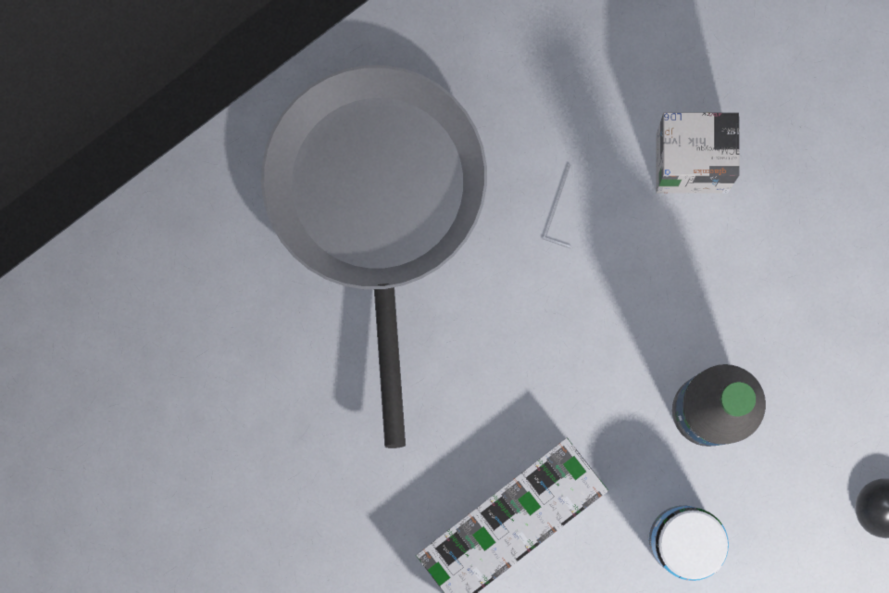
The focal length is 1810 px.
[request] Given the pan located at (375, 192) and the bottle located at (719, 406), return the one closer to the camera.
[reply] the bottle
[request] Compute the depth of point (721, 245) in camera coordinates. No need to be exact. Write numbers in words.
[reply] one hundred ninety-three centimetres
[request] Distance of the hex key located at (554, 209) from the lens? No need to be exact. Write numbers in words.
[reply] one hundred ninety-four centimetres
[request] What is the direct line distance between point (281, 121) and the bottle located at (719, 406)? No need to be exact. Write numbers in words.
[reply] fifty-eight centimetres
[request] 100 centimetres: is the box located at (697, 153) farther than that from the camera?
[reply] yes
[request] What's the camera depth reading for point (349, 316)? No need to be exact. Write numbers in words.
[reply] one hundred ninety-four centimetres
